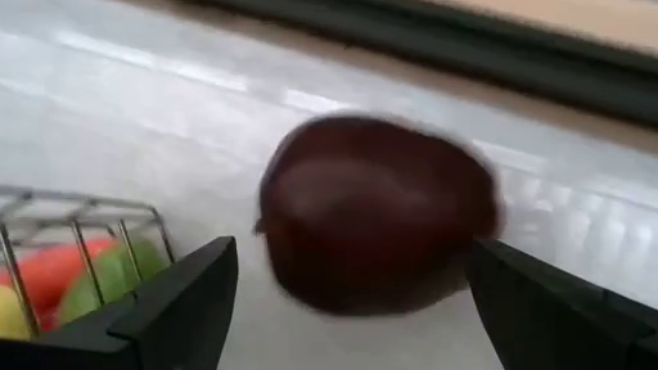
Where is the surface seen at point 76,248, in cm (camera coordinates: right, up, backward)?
(-12.1, -3.0, -19.3)

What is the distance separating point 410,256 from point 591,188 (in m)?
0.088

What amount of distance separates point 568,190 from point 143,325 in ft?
0.502

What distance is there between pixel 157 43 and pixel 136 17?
0.055 feet

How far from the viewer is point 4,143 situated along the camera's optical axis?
0.205m

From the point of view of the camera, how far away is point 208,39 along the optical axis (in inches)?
7.22

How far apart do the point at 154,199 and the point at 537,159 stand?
0.163 m

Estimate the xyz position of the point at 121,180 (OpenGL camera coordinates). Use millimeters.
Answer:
(-98, 2, -193)

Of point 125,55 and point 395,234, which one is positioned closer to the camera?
point 395,234

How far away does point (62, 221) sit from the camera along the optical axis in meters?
0.187

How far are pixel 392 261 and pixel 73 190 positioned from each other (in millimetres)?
166

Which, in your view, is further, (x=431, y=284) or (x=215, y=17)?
(x=215, y=17)

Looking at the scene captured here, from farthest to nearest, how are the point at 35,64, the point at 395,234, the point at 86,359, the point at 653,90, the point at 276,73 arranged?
the point at 35,64 > the point at 276,73 > the point at 653,90 > the point at 395,234 > the point at 86,359

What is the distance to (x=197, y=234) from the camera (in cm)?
18.6

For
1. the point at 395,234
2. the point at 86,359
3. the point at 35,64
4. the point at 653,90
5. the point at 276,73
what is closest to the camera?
the point at 86,359

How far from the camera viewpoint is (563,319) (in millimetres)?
72

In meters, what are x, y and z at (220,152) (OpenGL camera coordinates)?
(-0.048, 0.015, -0.184)

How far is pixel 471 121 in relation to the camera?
16.4 cm

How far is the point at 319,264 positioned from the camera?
0.380ft

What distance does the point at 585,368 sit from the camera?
0.222ft

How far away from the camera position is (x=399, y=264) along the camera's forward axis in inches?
4.51

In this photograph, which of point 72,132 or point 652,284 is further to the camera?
point 72,132
